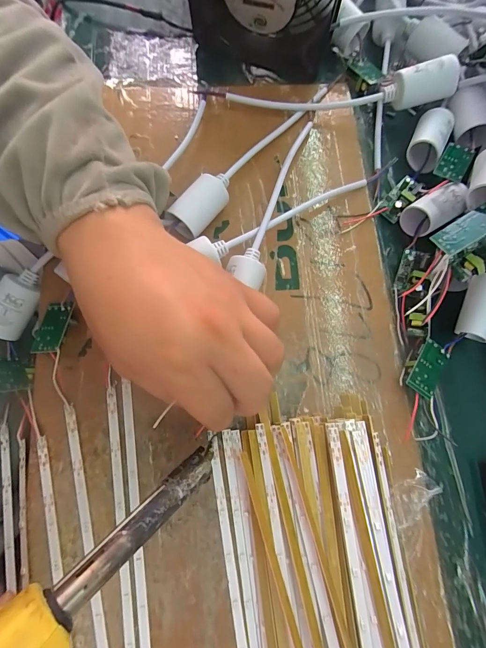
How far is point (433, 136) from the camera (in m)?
0.25
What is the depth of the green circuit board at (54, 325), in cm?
22.0
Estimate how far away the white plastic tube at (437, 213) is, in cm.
24.8
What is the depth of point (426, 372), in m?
0.22
